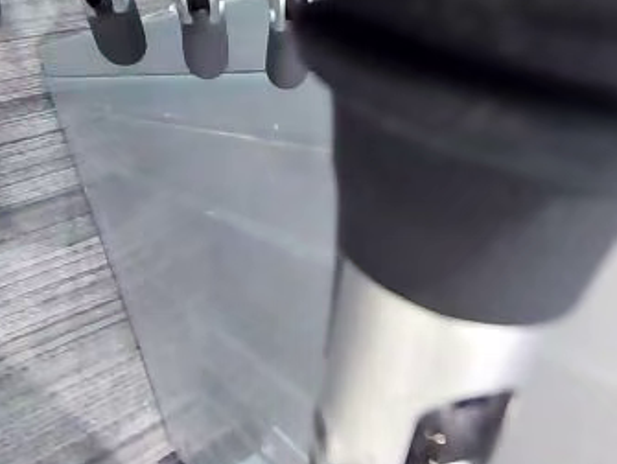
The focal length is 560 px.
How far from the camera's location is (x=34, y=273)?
0.558 m

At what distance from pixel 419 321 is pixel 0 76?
1.836ft

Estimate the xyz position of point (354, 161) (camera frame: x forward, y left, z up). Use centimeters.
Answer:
(6.6, -0.5, 0.9)

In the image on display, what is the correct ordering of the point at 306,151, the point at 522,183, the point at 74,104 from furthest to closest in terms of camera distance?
the point at 74,104 > the point at 306,151 > the point at 522,183

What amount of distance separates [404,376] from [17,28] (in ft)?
1.856

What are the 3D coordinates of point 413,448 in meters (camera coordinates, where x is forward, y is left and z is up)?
(0.077, -0.013, -0.028)

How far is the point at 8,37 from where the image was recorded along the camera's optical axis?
1.647 feet

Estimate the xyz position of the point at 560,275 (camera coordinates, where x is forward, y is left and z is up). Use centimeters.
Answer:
(6.4, -2.8, -0.5)

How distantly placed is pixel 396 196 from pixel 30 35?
0.564 metres

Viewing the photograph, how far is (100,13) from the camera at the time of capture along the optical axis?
0.142 metres

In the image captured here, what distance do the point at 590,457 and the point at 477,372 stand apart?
8.0cm

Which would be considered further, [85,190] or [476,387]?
[85,190]

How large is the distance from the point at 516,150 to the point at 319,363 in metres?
0.230

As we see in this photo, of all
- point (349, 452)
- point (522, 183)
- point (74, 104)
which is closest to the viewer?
point (522, 183)

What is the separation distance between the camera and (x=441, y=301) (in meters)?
0.065

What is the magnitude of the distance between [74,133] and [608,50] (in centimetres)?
53.7

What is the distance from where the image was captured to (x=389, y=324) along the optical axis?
0.229ft

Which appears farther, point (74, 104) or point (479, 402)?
point (74, 104)

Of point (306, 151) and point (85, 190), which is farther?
point (85, 190)

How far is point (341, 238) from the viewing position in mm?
76

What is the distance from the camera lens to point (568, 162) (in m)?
0.052

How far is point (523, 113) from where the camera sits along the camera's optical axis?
0.165ft

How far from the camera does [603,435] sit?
0.125 m
